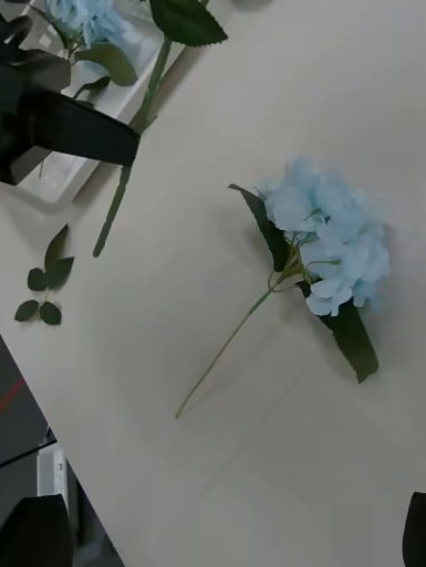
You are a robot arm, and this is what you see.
What's the z-distance of the spot at [423, 550] from the camera? Reply in plain English.
=> The depth of the spot at [423, 550] is 0.091 metres.
Estimate the camera's range to the spot at [169, 308]. Reply in plain English.
=> The spot at [169, 308] is at a depth of 0.509 metres.
Along the viewing direction, how far away is the spot at [237, 347]? Reply in plain English.
=> The spot at [237, 347] lies at roughly 0.445 metres from the camera.
